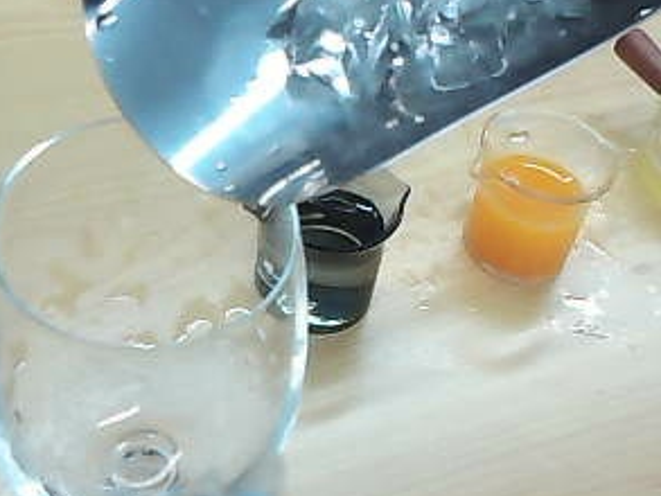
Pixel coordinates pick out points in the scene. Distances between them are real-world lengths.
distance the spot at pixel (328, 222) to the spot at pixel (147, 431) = 0.212 metres
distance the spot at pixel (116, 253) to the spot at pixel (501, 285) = 0.256 metres
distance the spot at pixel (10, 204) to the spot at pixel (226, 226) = 0.059 metres
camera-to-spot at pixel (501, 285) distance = 0.478 metres
